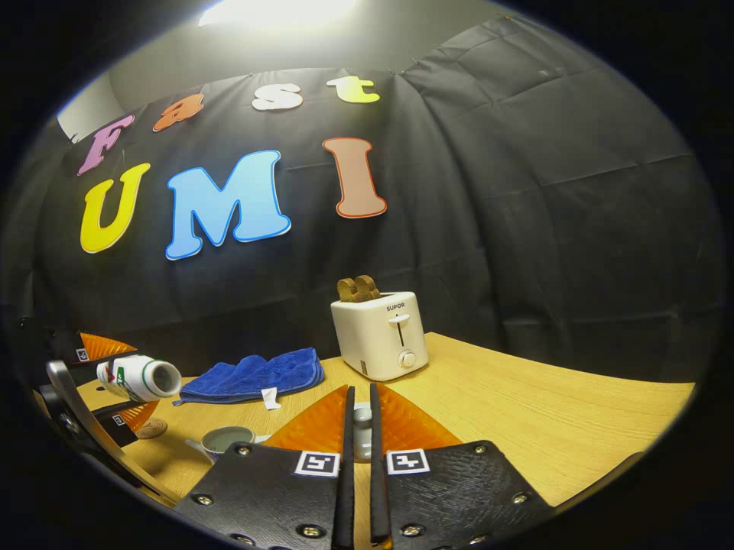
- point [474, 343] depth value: 643 millimetres
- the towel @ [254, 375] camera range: 421 millimetres
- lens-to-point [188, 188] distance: 558 millimetres
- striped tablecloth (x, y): No striped tablecloth visible
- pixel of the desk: [513, 412]
